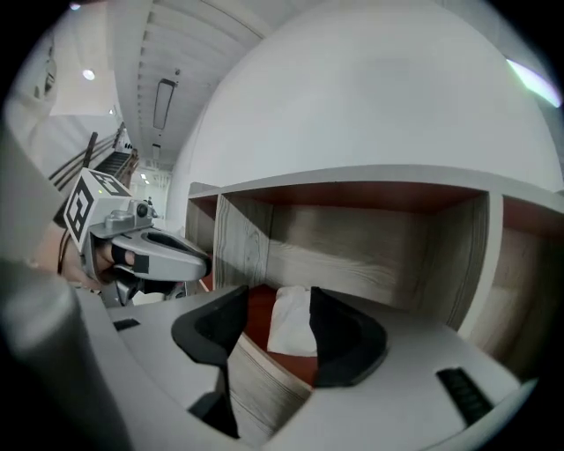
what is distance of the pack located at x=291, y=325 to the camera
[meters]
0.139m.
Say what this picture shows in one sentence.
A gripper with two black fingers is around a white item in a wood-grain shelf compartment with a reddish base.
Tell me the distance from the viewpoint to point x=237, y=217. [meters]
About 0.249m from the camera.
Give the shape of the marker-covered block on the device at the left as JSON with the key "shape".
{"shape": "cube"}
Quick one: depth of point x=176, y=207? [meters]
The camera is 1.625m from point x=176, y=207.
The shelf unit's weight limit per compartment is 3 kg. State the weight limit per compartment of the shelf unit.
3 kg
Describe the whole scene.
A wide-angle view looks past a gripper's black fingers at a wood-grain shelf unit with reddish surfaces and a white item between the fingers. On the left is another hand-held device carrying a cube with black-and-white markers. A plain white wall rises behind the shelf, and there are lights overhead.
